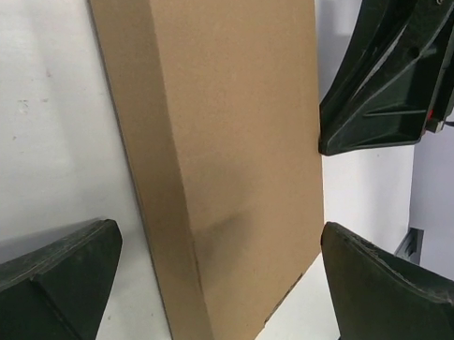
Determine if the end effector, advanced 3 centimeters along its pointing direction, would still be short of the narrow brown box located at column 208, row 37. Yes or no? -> Yes.
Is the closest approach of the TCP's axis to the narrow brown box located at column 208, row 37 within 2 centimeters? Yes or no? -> No.
